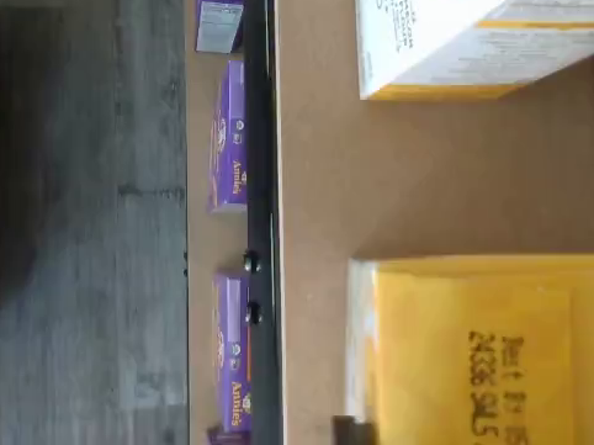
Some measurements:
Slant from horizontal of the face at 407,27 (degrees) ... 90
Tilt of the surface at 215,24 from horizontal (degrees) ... 89
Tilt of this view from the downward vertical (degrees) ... 11
